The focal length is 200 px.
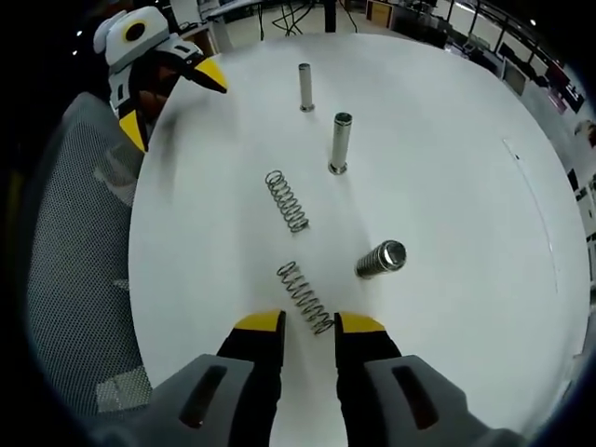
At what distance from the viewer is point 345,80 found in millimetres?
220

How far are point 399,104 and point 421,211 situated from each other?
15.6 centimetres

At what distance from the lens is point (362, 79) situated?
221 millimetres

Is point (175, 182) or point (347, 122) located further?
point (175, 182)

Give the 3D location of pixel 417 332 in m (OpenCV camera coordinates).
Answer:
(0.085, 0.080, 0.116)

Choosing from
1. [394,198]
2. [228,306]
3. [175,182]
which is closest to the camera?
[228,306]

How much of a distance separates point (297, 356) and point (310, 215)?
0.11m

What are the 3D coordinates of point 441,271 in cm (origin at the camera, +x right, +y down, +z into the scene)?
(11.1, 3.6, 13.0)

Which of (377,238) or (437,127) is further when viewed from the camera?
(437,127)

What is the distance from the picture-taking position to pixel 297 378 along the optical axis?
0.11m

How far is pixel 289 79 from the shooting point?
8.91 inches

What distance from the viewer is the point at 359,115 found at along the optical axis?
191mm

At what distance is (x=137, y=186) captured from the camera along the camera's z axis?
0.18 meters

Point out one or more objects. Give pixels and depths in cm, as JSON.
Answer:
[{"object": "spring", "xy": [381, 260], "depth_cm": 8.6}]

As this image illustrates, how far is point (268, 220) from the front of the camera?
15.3cm

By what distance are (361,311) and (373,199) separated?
8.8 cm

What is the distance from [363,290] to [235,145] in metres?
0.18

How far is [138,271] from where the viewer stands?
0.14 meters
